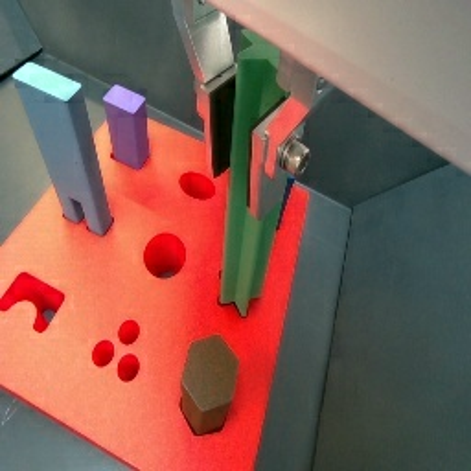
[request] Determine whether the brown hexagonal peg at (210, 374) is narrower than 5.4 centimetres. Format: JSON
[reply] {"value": true}
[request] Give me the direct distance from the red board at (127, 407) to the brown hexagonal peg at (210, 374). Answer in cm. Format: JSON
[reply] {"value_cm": 7}
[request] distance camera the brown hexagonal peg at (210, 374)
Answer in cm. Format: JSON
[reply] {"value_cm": 16}
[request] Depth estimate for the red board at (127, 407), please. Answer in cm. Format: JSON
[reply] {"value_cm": 19}
